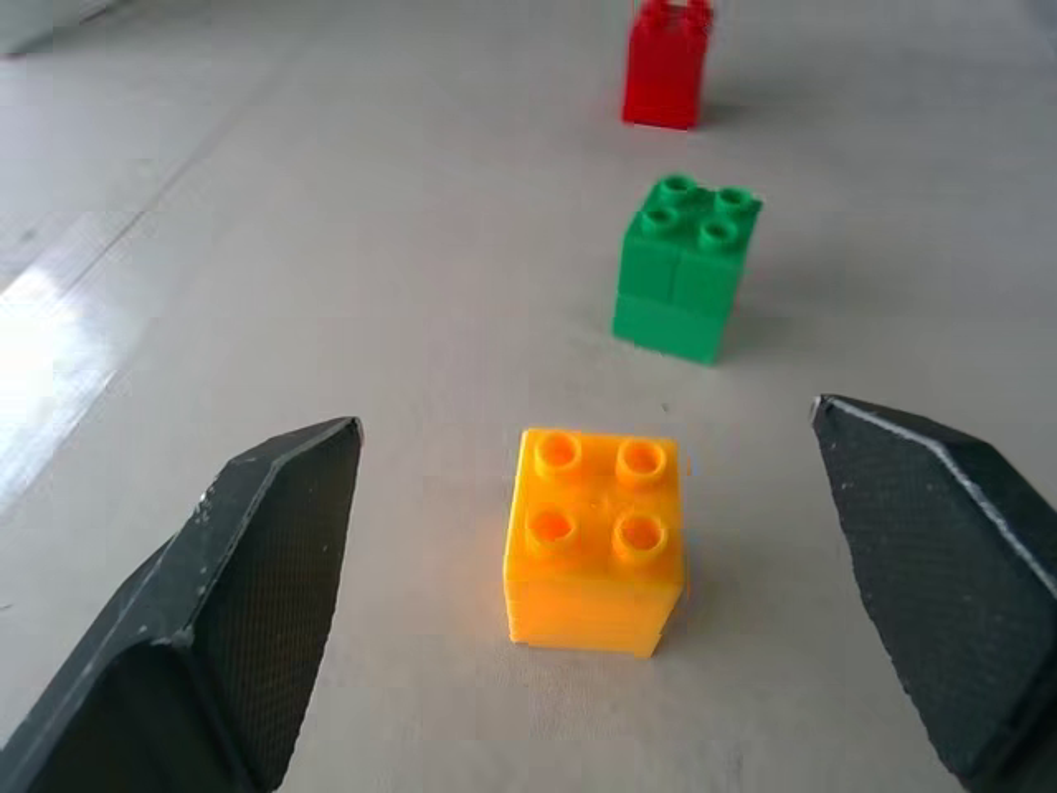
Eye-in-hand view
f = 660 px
Planning a pinch grasp on the yellow-orange cube at 593,539: how wide is it? A rough figure will do.
Answer: 3 cm
I need the length of the yellow-orange cube at 593,539.
Options: 4 cm | 2 cm | 8 cm | 1 cm
Answer: 4 cm
What is the distance between the camera and the green cube at 686,270?
Options: 31 cm | 17 cm
Answer: 17 cm
Next, the distance between the red cube at 664,63 and the yellow-orange cube at 593,539.
Options: 3 cm | 6 cm | 21 cm | 11 cm
Answer: 21 cm
